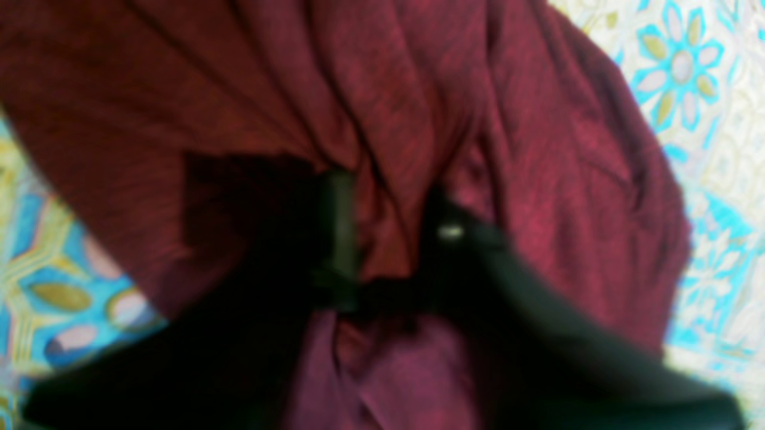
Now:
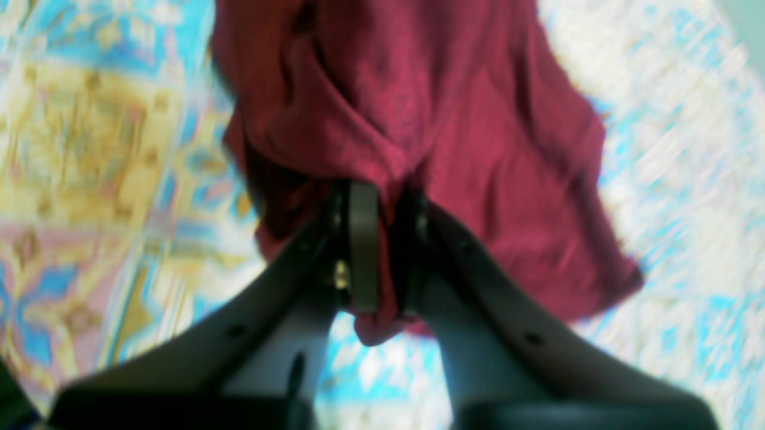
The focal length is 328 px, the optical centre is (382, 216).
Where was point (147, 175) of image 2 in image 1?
out of view
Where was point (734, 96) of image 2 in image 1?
out of view
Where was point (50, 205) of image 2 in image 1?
out of view
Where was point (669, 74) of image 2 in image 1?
out of view
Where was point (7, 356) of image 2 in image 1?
out of view
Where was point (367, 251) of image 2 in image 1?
moved
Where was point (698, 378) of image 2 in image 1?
out of view
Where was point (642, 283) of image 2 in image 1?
out of view
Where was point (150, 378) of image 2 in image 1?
on the gripper
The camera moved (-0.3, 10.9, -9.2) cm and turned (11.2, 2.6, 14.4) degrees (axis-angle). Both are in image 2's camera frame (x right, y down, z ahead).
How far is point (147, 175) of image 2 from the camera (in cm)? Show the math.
Match in image 1: out of view, so can't triangulate
Estimated depth: about 16.7 cm
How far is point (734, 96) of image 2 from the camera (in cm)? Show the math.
Match in image 1: out of view, so can't triangulate
Estimated depth: about 35.1 cm
